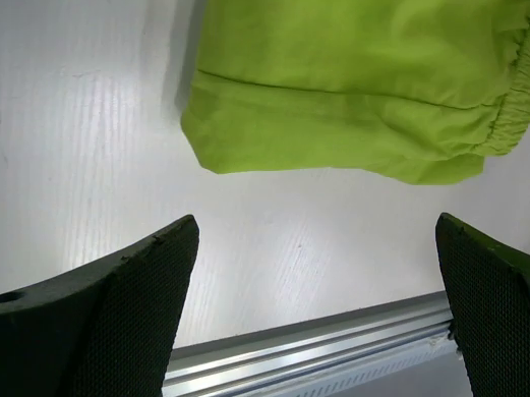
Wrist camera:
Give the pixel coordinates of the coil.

not in the image

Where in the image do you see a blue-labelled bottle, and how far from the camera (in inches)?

no blue-labelled bottle visible

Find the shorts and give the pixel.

x=377, y=47

